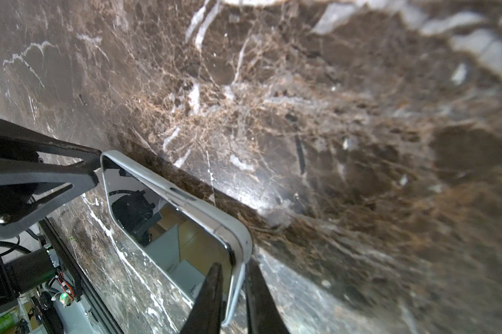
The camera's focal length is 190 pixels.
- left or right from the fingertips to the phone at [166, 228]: Left.
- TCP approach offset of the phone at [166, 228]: 0.044 meters.
